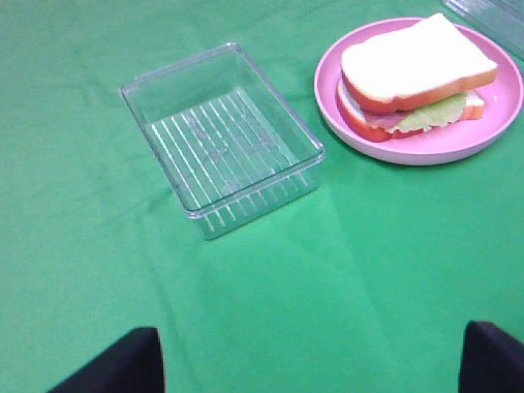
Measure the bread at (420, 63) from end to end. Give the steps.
Actual size ≈ 13.5 cm
Endpoints: (348, 89), (474, 44)
Size in pixels = √((474 - 348)² + (89 - 44)²) = 134 px
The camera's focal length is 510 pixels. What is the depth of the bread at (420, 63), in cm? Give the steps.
Distance from the camera = focal length × actual size / size in pixels = 510 × 13.5 / 134 = 51.4 cm
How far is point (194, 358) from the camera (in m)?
0.40
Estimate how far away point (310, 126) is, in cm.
53.8
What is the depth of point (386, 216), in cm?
46.6
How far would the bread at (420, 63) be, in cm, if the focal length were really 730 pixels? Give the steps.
Distance from the camera = focal length × actual size / size in pixels = 730 × 13.5 / 134 = 73.5 cm
